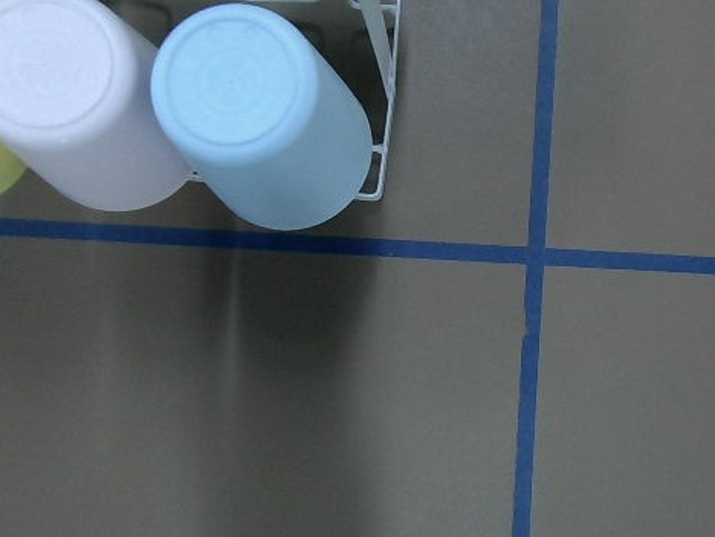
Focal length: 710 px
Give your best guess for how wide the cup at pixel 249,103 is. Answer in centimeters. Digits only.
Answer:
5.9
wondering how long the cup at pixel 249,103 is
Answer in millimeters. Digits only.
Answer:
94
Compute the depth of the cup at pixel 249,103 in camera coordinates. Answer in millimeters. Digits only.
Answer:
235
